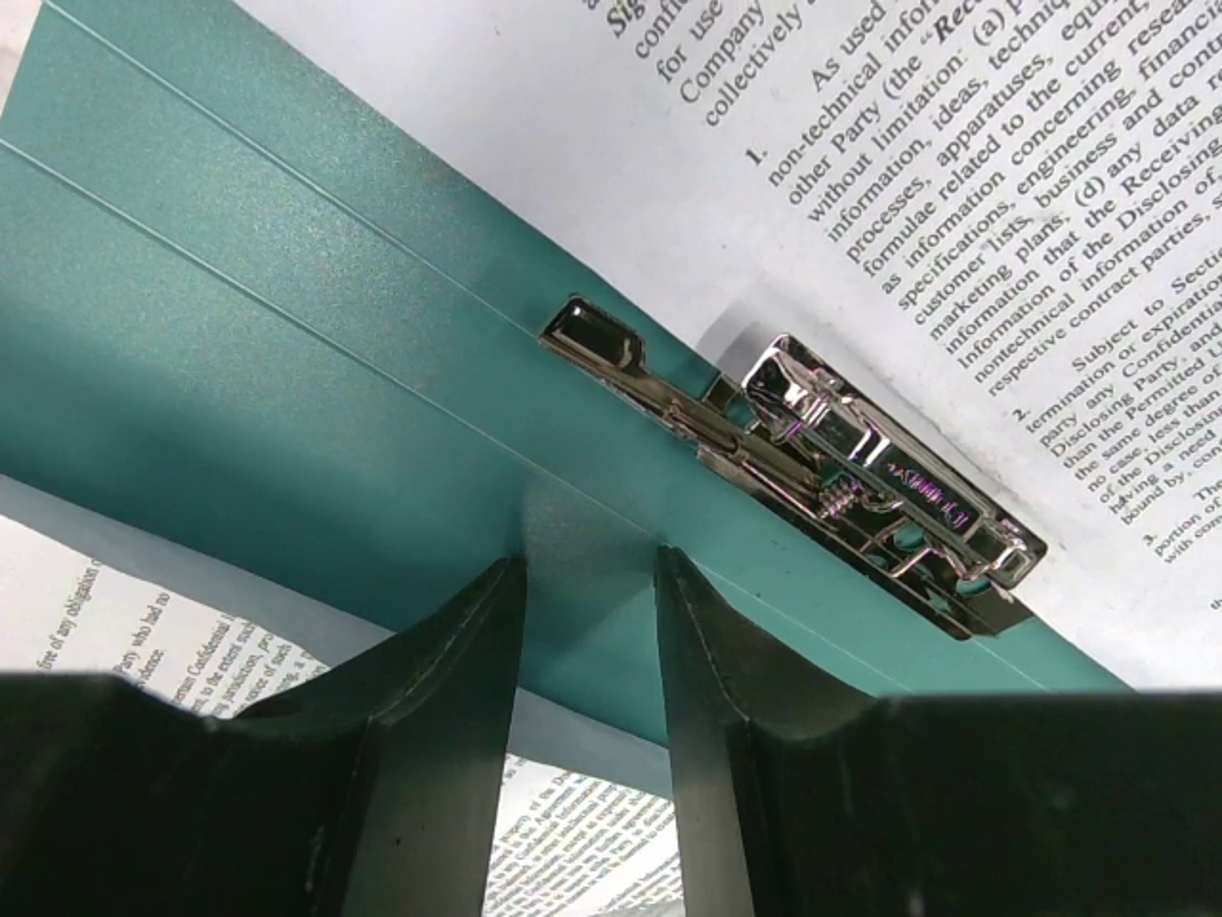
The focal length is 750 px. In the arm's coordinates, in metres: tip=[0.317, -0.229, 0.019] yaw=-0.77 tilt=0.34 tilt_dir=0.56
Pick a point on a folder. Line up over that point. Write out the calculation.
Folder: pixel (287, 325)
Where the gripper would land: (583, 560)
Offset right in the image ≈ -0.046 m
Offset up in the image ≈ 0.052 m
Image right, in the arm's axes = (cos(yaw), sin(yaw)) = (cos(-0.77), sin(-0.77)) = (0.718, -0.696)
Image up, in the arm's axes = (-sin(yaw), cos(yaw)) = (0.696, 0.718)
Move = offset right × image right + offset up × image up = -0.046 × (0.718, -0.696) + 0.052 × (0.696, 0.718) = (0.003, 0.069) m
Goal = tip + move = (0.317, -0.229) + (0.003, 0.069) = (0.320, -0.160) m
Distance to move = √(0.003² + 0.069²) = 0.069 m
Lined up to begin with (within 0.02 m)? 0.069 ≥ 0.02, so no
